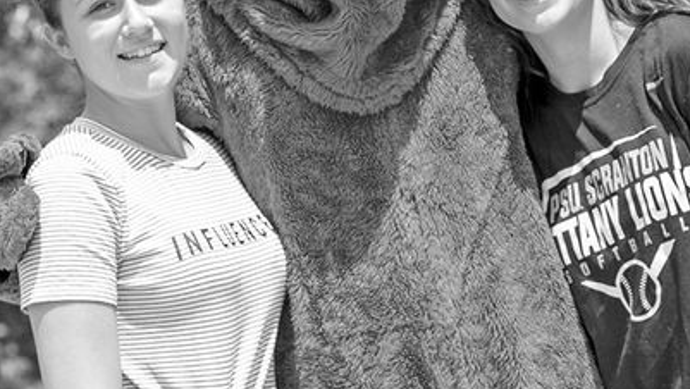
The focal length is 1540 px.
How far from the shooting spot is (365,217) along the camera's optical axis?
3.03 meters

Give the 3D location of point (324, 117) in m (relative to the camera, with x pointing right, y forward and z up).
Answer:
(-0.04, 3.05, 0.15)

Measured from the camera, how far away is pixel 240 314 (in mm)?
2840

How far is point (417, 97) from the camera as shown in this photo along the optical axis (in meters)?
3.07

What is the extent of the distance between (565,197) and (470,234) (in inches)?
8.8

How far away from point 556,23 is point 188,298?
0.93 metres

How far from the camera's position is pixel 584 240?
305 cm

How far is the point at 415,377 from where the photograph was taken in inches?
119

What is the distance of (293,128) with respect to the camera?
304 cm

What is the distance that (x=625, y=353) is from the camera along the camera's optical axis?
9.86ft

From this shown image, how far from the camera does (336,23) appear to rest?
300cm

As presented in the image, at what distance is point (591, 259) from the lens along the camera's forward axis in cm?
304

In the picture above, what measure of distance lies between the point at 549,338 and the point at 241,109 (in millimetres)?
763

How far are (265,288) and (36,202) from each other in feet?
1.56

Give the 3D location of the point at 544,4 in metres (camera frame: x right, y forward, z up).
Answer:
(0.40, 3.05, 0.38)

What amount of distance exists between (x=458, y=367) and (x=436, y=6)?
29.2 inches

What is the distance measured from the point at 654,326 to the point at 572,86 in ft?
1.73

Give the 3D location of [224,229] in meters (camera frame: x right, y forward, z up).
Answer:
(-0.22, 2.88, -0.07)
